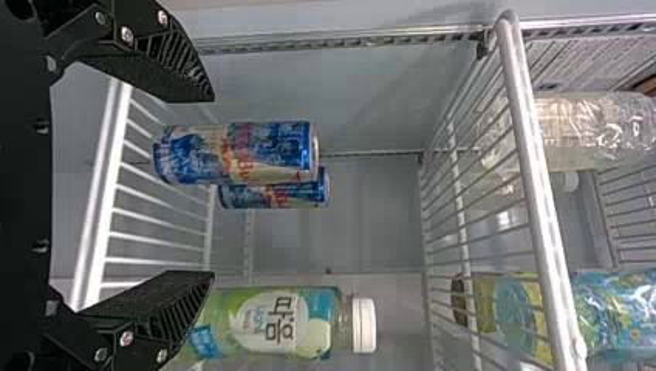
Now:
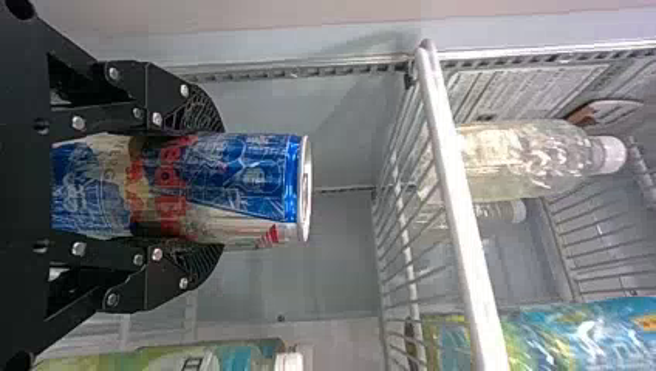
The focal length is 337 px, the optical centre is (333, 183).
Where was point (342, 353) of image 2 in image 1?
[386, 304]
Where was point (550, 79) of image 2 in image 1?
[625, 48]
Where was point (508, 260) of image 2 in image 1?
hidden
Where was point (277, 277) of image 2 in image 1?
[326, 234]
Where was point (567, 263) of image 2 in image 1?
[610, 232]
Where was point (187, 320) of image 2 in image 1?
[246, 269]
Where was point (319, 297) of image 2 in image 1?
[364, 254]
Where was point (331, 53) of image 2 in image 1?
[409, 22]
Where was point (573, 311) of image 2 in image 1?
[629, 276]
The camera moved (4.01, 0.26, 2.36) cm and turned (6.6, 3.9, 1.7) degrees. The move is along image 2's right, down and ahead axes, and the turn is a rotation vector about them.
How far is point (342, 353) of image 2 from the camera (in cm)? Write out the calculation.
Same point in image 1: (386, 304)
Lens distortion: small
Corrected for the turn = (386, 304) rotated by (-6.6, -3.9, -1.7) degrees = (369, 347)
Shift in x = 369 − 342 = 27 px
Pixels from centre = 369 − 333 = 36 px
Depth = (focal length × move right − pixels from centre × move ahead) / shift = (337 × 4.01 − 36 × 2.36) / 27 = (1351.37 − 84.96) / 27 = 1266.41 / 27 = 46.9 cm
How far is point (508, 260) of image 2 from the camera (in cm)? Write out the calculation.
Same point in image 1: hidden, so can't triangulate
Estimated depth ≈ 53.3 cm
